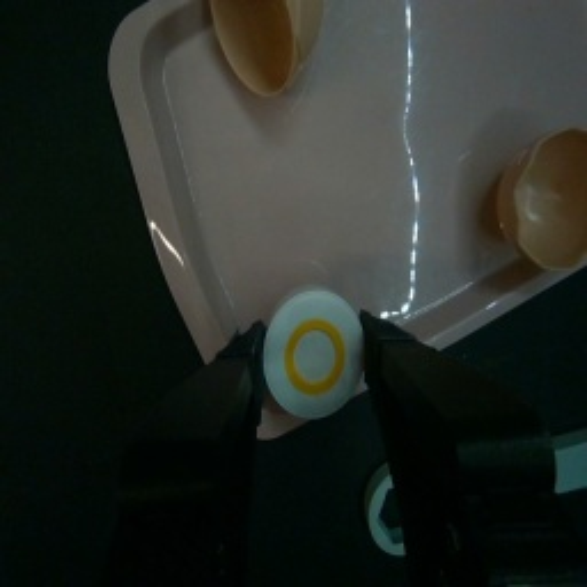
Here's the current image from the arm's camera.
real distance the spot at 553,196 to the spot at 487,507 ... 5.0 inches
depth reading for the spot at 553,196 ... 6.0 inches
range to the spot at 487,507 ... 2.8 inches
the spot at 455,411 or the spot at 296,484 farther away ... the spot at 296,484
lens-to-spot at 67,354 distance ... 6.3 inches
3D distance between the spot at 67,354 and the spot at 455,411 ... 6.3 inches
